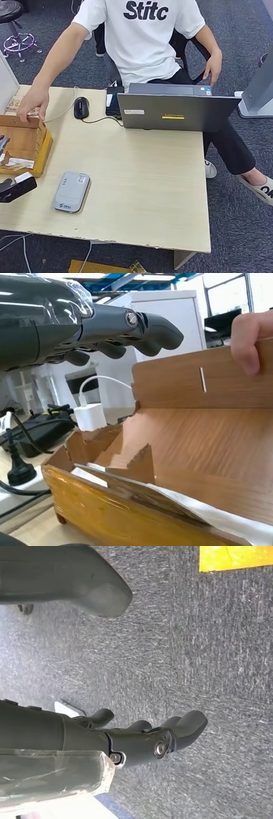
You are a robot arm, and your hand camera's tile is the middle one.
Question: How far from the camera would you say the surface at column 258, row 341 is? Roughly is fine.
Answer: I'd estimate 9in.

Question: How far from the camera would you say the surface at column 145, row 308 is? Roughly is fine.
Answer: I'd estimate 17in.

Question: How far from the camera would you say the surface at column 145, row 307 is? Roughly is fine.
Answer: I'd estimate 17in.

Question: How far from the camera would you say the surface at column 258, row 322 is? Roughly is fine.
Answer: I'd estimate 9in.

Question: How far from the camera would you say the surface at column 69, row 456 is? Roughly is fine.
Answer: I'd estimate 10in.

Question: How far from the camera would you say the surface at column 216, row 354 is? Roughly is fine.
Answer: I'd estimate 10in.

